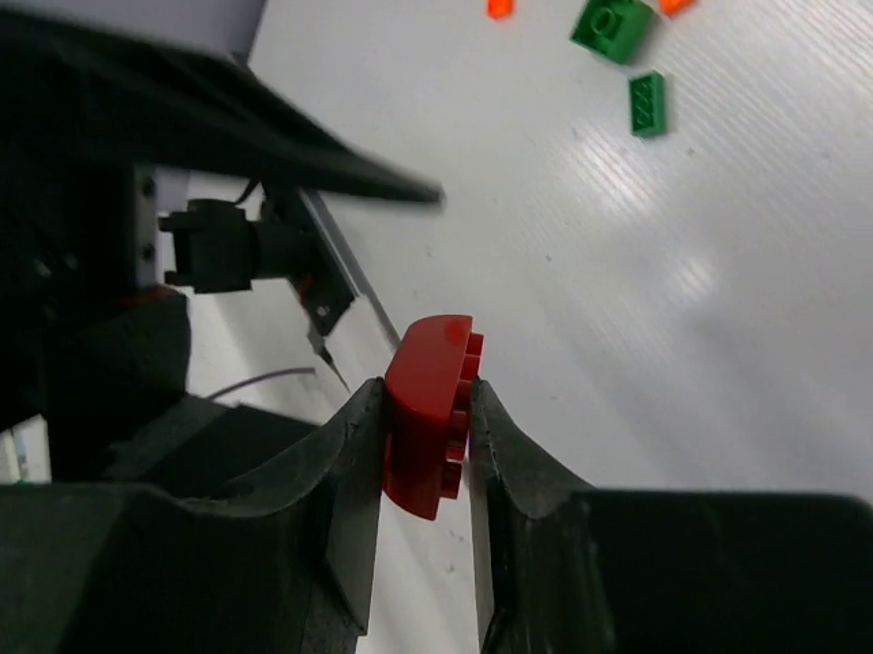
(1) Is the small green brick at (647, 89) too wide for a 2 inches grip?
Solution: Nope
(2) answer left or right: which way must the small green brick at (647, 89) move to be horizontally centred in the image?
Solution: Left
